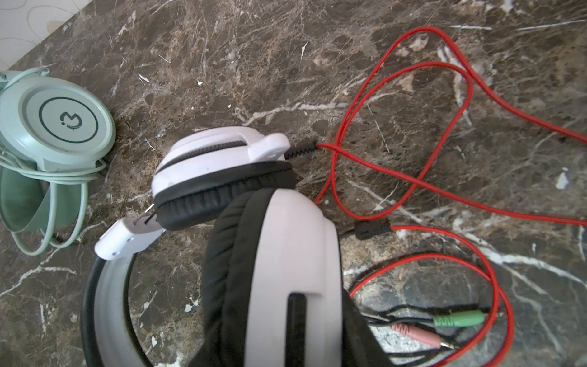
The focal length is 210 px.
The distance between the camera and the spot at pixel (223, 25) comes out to 262 millimetres.
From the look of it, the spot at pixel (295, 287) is 65 millimetres from the camera.
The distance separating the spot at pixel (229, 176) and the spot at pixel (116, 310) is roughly 174 millimetres.
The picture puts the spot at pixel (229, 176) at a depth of 115 millimetres.
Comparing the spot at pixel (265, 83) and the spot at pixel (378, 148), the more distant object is the spot at pixel (265, 83).
